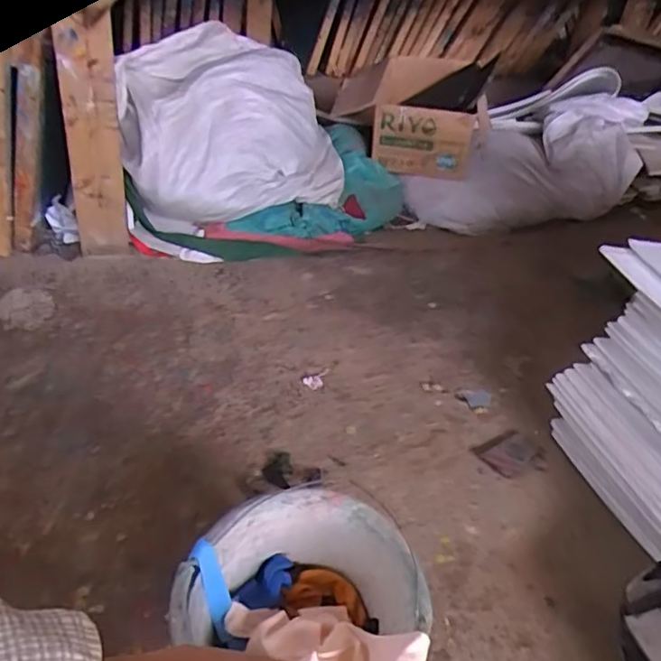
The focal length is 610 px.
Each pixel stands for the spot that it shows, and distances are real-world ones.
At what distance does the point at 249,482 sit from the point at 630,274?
23.31 inches

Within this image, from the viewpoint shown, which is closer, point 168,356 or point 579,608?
point 579,608

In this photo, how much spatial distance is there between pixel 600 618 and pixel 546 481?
22.2 centimetres

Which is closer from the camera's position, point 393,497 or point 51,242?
point 393,497

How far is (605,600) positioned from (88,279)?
3.444 ft

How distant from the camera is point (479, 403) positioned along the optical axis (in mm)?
1084

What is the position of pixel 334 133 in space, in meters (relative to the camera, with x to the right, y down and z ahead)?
(0.011, -0.537, 1.666)

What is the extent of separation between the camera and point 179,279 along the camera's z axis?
4.225 ft

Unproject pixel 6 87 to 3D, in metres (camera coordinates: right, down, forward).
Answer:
(-0.591, -0.444, 1.118)

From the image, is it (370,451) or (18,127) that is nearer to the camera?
(370,451)

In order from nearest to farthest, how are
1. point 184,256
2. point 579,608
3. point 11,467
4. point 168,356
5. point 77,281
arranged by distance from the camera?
point 579,608 → point 11,467 → point 168,356 → point 77,281 → point 184,256

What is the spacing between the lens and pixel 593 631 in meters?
0.76

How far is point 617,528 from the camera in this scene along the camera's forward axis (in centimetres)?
85.4

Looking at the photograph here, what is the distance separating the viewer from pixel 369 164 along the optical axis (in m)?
1.55

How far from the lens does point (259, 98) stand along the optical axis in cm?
130.8

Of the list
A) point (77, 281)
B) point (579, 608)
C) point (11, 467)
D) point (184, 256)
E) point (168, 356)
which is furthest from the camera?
point (184, 256)

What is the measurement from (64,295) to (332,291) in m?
0.53

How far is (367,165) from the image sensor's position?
1.54m

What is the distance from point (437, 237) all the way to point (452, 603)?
99.8 cm

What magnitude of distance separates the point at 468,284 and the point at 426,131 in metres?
0.41

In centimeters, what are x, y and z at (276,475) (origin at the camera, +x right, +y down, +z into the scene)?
(-8.0, 21.6, 91.4)

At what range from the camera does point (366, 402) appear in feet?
3.46

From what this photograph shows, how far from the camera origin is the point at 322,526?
2.350 feet
